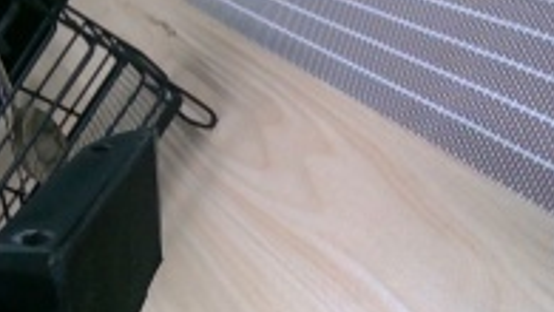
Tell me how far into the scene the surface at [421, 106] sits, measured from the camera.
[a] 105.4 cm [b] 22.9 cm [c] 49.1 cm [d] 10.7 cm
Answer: [b] 22.9 cm
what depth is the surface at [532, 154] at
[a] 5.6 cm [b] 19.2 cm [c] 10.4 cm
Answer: [b] 19.2 cm
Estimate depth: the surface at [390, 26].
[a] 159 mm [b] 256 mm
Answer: [b] 256 mm
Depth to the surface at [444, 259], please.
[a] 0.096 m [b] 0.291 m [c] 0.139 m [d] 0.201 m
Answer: [d] 0.201 m
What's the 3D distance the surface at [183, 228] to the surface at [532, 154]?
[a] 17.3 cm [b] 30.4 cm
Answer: [a] 17.3 cm
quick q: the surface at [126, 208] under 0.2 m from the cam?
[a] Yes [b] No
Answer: [a] Yes
